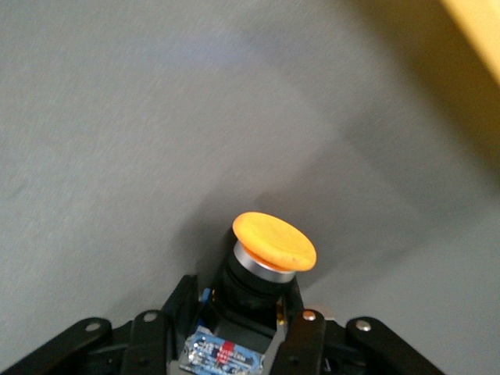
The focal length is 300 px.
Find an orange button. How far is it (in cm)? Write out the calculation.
Position in the image: (275, 242)
Edge pixels: (233, 222), (315, 262)
Span in the image = sqrt((315 - 233)^2 + (262 - 222)^2) = 91 px
Physical span ≈ 3.9 cm
Distance from the camera = focal length * physical span / span in the image = 300 * 3.9 / 91 = 12.9 cm
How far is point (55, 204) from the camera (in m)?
0.141
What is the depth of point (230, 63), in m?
0.133
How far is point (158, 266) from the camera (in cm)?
15.5
